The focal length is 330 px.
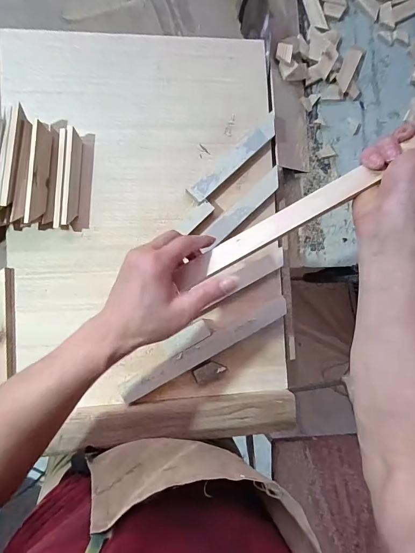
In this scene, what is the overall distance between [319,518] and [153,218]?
27.79 inches

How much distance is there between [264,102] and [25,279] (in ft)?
1.62

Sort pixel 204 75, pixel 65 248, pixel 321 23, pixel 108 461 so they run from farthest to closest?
pixel 321 23 > pixel 204 75 > pixel 65 248 > pixel 108 461

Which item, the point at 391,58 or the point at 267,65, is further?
the point at 391,58

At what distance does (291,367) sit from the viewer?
4.699 feet

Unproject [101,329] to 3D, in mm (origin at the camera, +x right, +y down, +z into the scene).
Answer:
(-105, 53, 324)

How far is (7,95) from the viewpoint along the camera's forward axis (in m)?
0.51

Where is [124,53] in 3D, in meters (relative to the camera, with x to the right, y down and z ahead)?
(-0.136, -0.366, 0.533)

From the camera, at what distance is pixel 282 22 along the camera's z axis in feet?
2.04

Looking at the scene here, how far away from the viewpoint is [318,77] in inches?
24.89

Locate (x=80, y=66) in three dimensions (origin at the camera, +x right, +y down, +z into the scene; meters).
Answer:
(-0.203, -0.336, 0.519)

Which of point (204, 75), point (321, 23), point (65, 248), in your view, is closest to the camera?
point (65, 248)

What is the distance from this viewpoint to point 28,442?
308 millimetres

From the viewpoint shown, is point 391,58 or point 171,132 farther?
point 391,58

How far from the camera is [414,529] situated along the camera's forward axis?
0.839 feet

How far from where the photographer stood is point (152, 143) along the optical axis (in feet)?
1.77

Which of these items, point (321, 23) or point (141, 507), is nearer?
point (141, 507)

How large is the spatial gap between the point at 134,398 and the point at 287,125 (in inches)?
21.02

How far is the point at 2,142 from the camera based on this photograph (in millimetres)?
452

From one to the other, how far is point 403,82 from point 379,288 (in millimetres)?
590

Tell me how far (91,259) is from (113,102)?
0.26m

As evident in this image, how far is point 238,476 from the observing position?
274mm

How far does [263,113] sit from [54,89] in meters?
0.34
